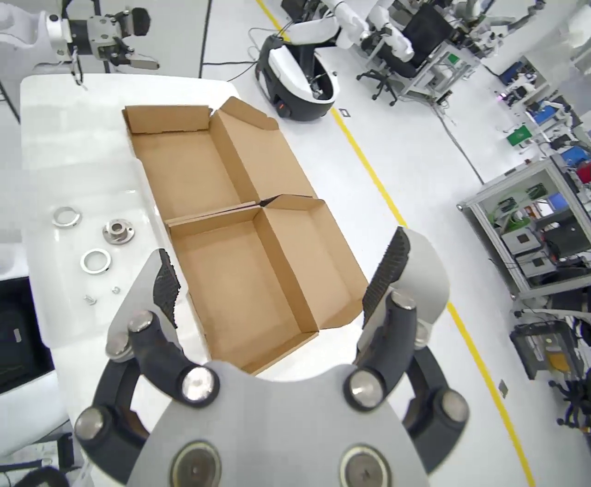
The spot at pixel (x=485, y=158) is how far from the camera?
3.39 m.
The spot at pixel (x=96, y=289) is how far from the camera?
0.41 m.
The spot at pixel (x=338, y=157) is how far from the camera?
1.95 m.
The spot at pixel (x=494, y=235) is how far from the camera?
2.17 m.
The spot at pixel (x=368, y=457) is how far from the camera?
0.05 m.
